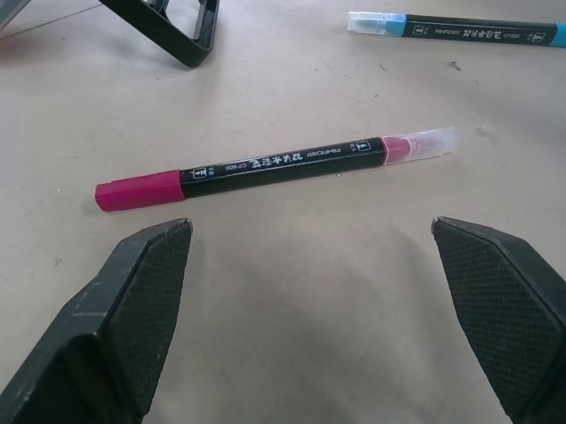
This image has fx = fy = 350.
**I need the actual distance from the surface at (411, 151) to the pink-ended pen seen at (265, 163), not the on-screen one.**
6 centimeters

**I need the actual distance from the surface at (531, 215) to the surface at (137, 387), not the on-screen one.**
13 centimeters

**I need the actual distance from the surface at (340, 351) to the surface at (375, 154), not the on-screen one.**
7 centimeters

